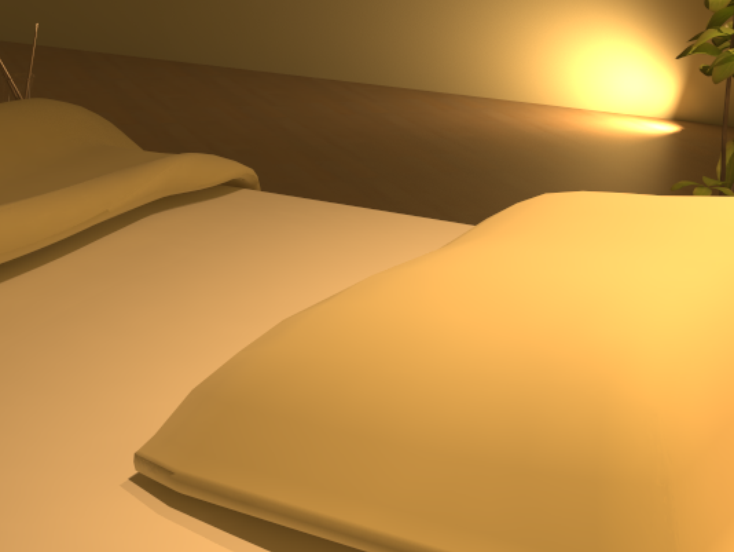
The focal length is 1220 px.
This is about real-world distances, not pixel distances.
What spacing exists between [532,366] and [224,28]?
4251 mm

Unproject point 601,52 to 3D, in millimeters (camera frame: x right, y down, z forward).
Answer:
(850, -809, 4425)

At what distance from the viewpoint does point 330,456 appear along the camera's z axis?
94cm

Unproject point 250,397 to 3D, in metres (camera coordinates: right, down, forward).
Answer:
(-0.09, 0.10, 1.00)

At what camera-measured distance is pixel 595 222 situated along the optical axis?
1.22 meters

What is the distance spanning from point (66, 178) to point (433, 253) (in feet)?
2.54

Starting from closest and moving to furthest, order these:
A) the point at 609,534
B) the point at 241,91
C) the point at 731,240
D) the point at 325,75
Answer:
the point at 609,534 < the point at 731,240 < the point at 241,91 < the point at 325,75

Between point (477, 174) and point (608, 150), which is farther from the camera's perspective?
point (608, 150)

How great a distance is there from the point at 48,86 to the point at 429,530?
3917mm

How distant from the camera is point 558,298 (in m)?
1.00

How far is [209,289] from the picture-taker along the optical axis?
1.46 m

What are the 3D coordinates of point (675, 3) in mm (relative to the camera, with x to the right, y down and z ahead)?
(1083, -956, 4279)

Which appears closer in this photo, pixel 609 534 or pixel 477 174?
pixel 609 534

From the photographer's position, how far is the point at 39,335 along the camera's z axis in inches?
51.5

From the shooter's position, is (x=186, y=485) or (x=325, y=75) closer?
(x=186, y=485)

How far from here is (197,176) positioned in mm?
1768

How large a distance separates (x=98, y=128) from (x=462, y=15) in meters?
2.78

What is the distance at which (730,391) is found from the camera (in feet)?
3.06

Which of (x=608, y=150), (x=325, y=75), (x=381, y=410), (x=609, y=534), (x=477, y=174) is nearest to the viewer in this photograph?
(x=609, y=534)

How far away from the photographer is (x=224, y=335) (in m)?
1.34

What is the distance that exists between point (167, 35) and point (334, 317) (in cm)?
425

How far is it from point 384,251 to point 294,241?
123 millimetres

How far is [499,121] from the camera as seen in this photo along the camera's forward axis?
4242 millimetres
